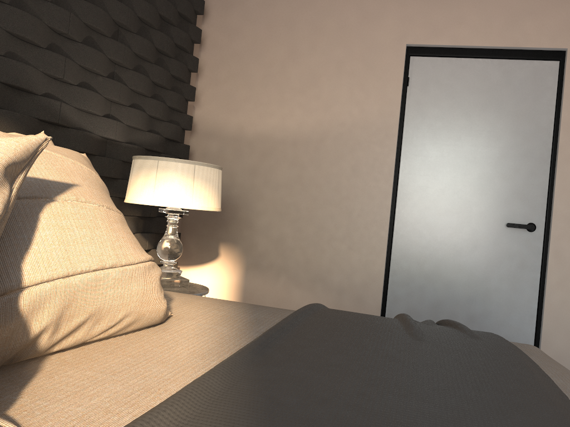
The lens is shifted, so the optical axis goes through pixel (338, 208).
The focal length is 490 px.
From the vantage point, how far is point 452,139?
10.5 ft

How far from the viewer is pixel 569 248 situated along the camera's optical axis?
300 centimetres

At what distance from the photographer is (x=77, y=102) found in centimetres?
228

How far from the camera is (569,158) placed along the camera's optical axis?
9.89 ft

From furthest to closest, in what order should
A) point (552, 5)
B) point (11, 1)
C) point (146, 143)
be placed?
point (552, 5)
point (146, 143)
point (11, 1)

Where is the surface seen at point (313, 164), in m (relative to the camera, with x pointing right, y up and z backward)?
(-0.17, 0.30, -3.33)

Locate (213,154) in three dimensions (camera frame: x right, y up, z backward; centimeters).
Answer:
(-89, 38, -347)

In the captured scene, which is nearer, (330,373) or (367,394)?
(367,394)

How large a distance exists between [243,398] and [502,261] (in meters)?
2.70

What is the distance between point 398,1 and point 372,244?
1629 millimetres

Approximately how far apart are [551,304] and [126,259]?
271 cm

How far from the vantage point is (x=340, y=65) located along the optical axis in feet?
10.9

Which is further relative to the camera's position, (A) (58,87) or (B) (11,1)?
(A) (58,87)

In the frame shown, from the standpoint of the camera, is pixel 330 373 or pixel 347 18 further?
pixel 347 18

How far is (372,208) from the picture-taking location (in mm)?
3241

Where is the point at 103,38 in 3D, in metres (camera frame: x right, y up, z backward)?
(-1.17, 0.85, -2.43)

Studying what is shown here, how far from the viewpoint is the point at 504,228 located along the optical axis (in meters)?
3.13

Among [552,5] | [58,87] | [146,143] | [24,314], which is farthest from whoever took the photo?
[552,5]

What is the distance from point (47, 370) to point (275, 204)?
2602mm

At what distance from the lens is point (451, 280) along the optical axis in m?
3.18

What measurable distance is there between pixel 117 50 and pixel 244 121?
1058mm

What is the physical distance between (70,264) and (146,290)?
0.65 feet

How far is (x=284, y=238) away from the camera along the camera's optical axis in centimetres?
335
